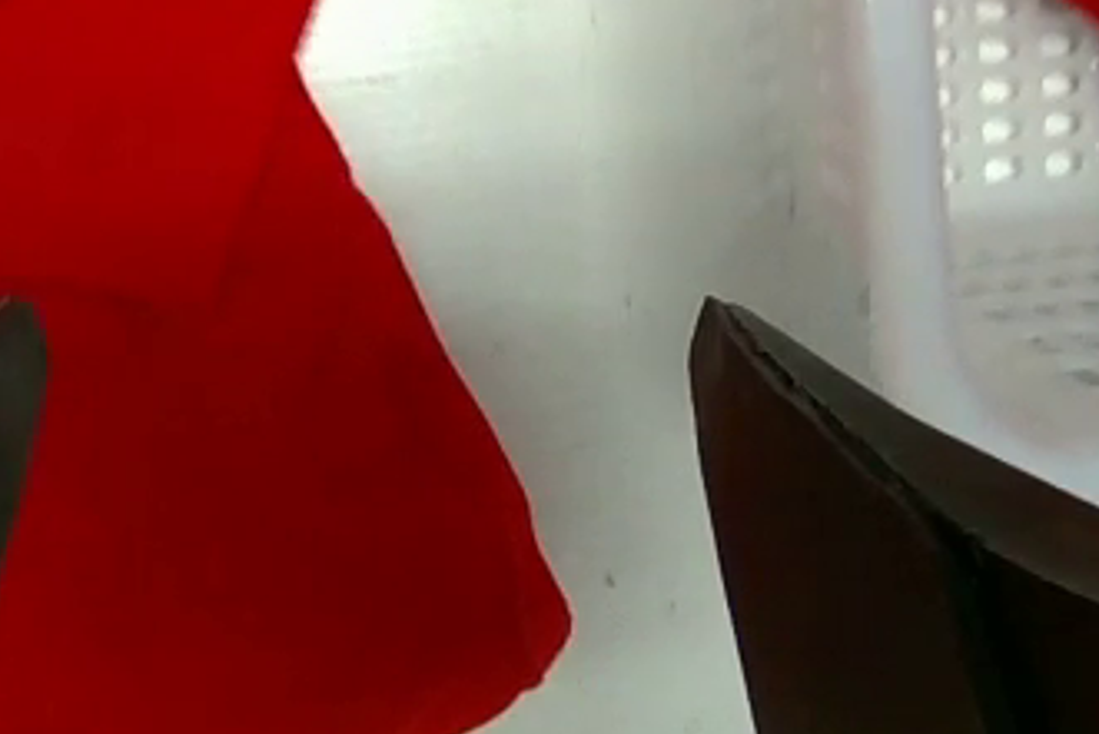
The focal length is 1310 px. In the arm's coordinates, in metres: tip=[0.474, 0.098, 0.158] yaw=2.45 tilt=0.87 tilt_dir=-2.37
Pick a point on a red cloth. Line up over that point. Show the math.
Red cloth: at (273, 586)
Spot straight below the gripper: (310, 251)
Error right in the image ≈ -0.007 m
Error up in the image ≈ -0.071 m
Image right, in the arm's axes = (cos(yaw), sin(yaw)) = (cos(2.45), sin(2.45)) = (-0.770, 0.638)
Image up, in the arm's axes = (-sin(yaw), cos(yaw)) = (-0.638, -0.770)
Move = error right × image right + error up × image up = -0.007 × (-0.770, 0.638) + (-0.071) × (-0.638, -0.770) = (0.051, 0.050) m
Goal = tip + move = (0.474, 0.098) + (0.051, 0.050) = (0.525, 0.148) m
Distance to move = √(0.051² + 0.050²) = 0.071 m
Already lined up (within 0.02 m)? 0.071 ≥ 0.02, so no
